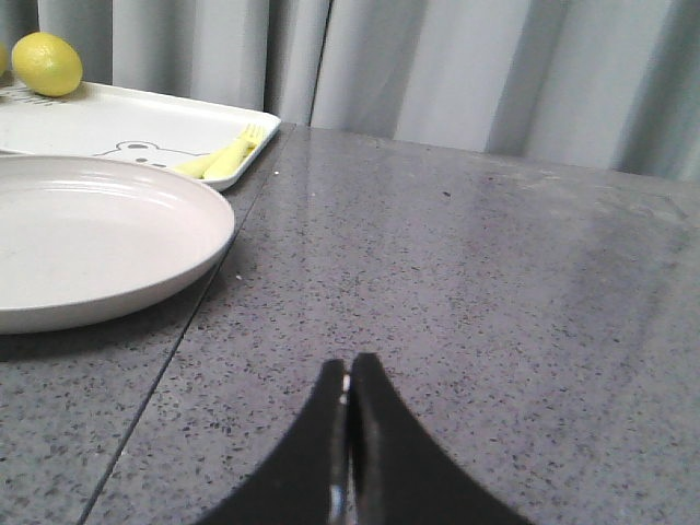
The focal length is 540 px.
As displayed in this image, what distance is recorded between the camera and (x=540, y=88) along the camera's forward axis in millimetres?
679

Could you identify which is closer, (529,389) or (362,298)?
(529,389)

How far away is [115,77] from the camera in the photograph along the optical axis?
2.188 ft

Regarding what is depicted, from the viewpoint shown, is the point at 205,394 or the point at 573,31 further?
the point at 573,31

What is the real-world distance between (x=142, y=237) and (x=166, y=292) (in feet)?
0.319

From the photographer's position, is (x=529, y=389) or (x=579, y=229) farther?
(x=579, y=229)

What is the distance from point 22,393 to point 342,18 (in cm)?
53.5

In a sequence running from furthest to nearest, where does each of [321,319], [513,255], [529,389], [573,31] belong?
[573,31] → [513,255] → [321,319] → [529,389]

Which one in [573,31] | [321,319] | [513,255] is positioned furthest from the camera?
[573,31]

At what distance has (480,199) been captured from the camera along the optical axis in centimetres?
51.6

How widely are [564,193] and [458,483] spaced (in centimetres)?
55.8

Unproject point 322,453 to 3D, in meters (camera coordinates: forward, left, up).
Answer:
(0.077, 0.003, -0.029)

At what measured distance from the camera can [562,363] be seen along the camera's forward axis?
0.936 ft

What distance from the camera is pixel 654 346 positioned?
31.6 cm

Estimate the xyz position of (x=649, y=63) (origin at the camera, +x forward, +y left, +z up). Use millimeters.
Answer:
(635, -354, 217)

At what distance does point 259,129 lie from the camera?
567mm

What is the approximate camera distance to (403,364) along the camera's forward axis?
0.265 m

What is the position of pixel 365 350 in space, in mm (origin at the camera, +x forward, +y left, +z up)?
(270, -10, -51)

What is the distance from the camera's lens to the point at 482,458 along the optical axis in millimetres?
217

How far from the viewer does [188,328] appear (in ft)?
0.873

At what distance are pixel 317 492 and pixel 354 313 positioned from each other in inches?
9.22

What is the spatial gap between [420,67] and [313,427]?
63.4 cm

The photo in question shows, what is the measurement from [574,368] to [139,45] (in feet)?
1.976
